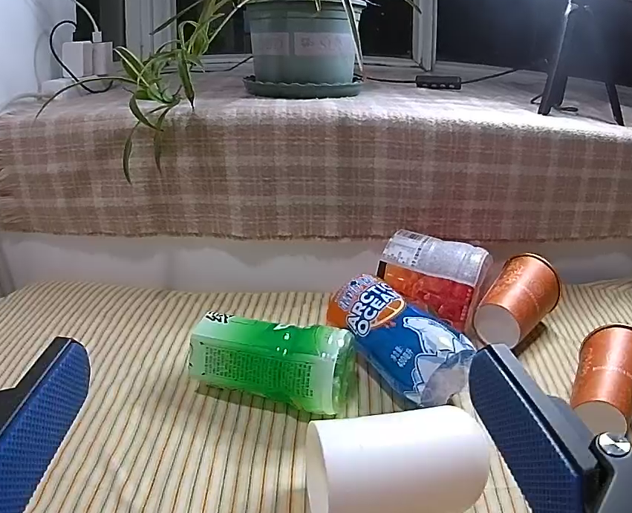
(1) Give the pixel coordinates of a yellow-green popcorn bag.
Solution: Not found
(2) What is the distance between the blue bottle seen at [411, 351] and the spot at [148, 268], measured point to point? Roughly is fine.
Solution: Roughly 31 cm
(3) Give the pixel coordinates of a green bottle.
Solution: [270, 362]
